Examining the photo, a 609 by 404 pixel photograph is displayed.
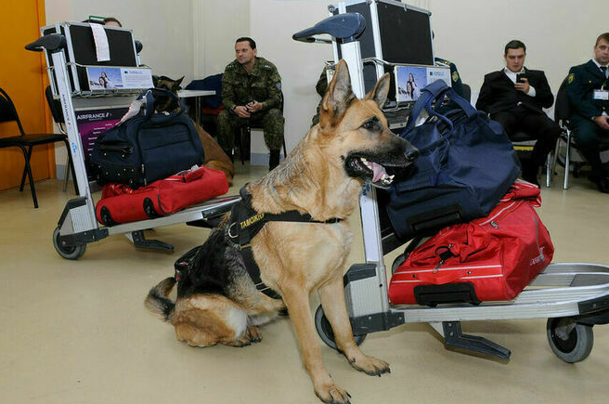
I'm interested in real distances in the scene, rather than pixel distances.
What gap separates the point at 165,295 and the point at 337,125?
1217mm

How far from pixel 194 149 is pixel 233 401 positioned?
2.08 metres

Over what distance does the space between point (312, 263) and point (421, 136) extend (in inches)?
25.4

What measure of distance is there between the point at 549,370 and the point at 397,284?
710 millimetres

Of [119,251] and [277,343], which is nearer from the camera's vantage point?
[277,343]

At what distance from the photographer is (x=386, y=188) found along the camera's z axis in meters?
2.13

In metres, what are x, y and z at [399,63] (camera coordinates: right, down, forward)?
(0.41, -0.59, 2.39)

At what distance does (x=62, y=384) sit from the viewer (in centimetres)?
213

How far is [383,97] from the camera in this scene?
2.10 m

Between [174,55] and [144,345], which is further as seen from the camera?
[174,55]

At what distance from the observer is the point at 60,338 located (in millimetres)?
2515

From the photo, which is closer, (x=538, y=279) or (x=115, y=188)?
(x=538, y=279)

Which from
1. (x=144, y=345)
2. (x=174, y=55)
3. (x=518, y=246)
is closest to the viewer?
(x=518, y=246)

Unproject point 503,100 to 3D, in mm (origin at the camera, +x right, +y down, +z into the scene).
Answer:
(2250, -1143, 6331)

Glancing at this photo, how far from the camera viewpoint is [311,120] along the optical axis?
7351 millimetres

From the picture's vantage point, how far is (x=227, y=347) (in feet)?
8.16

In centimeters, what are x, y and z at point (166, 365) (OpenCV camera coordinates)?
(-57, 68, 231)

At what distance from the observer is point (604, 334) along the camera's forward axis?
256 centimetres

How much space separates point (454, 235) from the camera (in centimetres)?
218

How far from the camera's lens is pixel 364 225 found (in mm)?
2298

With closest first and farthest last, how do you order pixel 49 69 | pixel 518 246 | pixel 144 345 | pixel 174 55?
pixel 518 246 → pixel 144 345 → pixel 49 69 → pixel 174 55

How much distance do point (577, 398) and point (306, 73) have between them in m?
5.69

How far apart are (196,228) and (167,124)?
3.68ft
